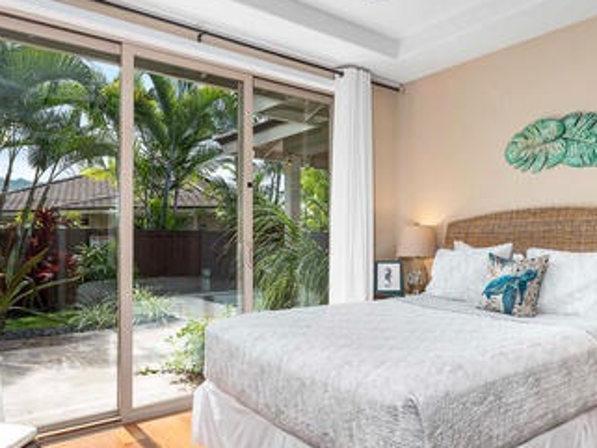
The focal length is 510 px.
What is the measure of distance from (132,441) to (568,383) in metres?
2.44

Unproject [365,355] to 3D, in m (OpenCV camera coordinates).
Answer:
(0.25, 0.49, 1.83)

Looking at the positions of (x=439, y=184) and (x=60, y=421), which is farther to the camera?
(x=439, y=184)

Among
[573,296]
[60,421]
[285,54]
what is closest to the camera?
[573,296]

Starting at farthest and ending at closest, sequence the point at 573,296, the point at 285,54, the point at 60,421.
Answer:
1. the point at 285,54
2. the point at 60,421
3. the point at 573,296

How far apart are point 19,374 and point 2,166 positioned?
124 centimetres

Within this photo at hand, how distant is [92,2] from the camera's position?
3.30 metres

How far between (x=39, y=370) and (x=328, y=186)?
2586 millimetres

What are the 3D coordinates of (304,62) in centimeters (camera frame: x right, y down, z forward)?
(7, -130, 424)

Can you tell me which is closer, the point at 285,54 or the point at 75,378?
the point at 75,378

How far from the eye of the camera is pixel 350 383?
1664mm

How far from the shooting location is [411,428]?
1.44 metres

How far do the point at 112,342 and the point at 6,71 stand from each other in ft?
5.71

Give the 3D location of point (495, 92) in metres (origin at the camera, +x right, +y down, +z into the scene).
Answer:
(1.56, -1.03, 3.89)

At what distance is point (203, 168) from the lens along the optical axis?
388 centimetres

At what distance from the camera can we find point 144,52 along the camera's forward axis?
3.58 m

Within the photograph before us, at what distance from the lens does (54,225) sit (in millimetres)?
3331

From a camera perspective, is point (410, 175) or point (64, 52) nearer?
point (64, 52)

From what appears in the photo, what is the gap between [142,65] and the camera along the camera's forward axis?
362cm

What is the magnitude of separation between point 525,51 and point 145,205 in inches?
116

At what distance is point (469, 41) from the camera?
12.3 ft

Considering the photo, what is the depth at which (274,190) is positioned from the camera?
13.9ft

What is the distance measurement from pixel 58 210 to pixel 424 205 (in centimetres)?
288
